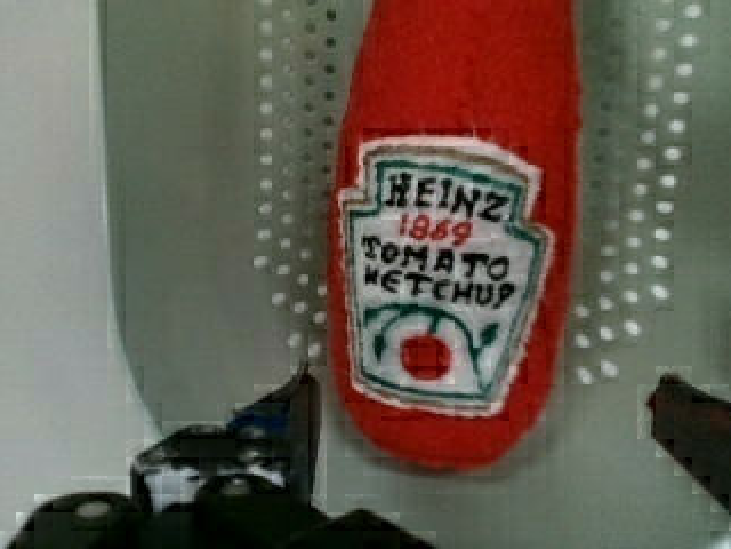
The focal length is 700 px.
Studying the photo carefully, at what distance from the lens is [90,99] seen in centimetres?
19.9

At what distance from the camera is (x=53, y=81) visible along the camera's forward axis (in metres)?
0.199

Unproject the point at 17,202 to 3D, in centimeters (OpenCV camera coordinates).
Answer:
(-9.9, -2.1, 19.9)

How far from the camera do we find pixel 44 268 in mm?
199

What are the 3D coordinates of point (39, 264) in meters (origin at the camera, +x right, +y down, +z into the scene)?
(-0.093, -0.003, 0.199)

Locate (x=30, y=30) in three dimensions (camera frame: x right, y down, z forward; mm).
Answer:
(-95, -69, 198)

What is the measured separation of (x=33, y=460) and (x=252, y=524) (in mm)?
134

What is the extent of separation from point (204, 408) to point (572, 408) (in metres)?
0.104

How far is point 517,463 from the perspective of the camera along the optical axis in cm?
20.0

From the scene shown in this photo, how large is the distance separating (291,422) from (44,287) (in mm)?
107

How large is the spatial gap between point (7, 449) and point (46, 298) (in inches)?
1.75

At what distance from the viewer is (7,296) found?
198 millimetres

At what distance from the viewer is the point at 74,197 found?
19.9 centimetres

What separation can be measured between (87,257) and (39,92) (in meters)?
0.049

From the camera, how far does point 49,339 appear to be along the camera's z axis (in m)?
0.199

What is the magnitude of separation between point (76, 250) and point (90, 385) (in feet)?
0.127

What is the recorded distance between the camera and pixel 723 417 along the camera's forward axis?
0.469 feet

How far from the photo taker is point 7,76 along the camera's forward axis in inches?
7.81
